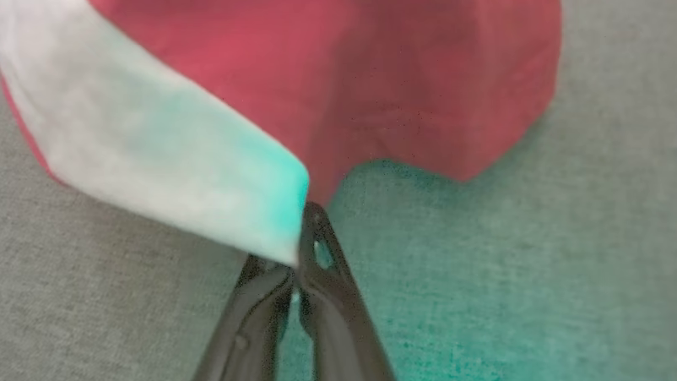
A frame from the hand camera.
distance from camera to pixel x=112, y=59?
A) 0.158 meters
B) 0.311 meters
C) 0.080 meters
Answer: C
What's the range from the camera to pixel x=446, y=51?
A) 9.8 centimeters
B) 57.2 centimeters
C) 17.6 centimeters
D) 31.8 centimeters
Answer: A
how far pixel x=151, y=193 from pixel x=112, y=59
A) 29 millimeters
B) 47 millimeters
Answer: A
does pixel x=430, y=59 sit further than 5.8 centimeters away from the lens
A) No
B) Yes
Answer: B
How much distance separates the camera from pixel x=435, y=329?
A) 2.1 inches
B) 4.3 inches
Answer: B
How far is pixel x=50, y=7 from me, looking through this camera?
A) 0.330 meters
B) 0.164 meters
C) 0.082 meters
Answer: C
